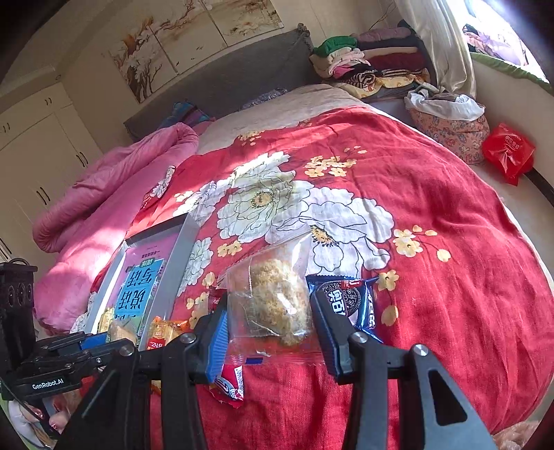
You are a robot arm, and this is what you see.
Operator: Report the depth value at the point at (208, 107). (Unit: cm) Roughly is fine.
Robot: It's roughly 168cm from the lens.
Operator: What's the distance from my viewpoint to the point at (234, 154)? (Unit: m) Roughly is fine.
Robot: I'd estimate 0.58m.
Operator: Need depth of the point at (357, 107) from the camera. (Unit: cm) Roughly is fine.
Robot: That's 47cm.
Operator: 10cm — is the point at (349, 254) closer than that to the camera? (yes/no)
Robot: No.
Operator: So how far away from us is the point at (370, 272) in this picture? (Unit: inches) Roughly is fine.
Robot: The point at (370, 272) sits about 7in away.
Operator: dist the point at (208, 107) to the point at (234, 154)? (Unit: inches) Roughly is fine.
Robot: I get 63in.
